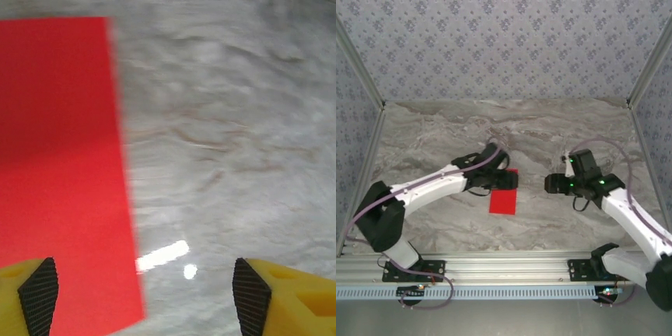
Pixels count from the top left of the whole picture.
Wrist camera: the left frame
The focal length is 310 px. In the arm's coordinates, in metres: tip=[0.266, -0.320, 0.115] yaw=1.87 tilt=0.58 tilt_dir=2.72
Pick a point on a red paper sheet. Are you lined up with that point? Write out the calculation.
Red paper sheet: pixel (36, 168)
Spot straight below the gripper: (80, 216)
Offset right in the image ≈ -0.025 m
Offset up in the image ≈ 0.029 m
Image right, in the arm's axes = (cos(yaw), sin(yaw)) = (cos(1.87), sin(1.87)) = (-0.295, 0.956)
Image up, in the arm's axes = (-sin(yaw), cos(yaw)) = (-0.956, -0.295)
Move = offset right × image right + offset up × image up = -0.025 × (-0.295, 0.956) + 0.029 × (-0.956, -0.295) = (-0.020, -0.032) m
Goal = tip + move = (0.266, -0.320) + (-0.020, -0.032) = (0.246, -0.352) m
Distance to move = √((-0.020)² + (-0.032)²) = 0.038 m
Lined up (within 0.02 m)? 0.038 ≥ 0.02, so no
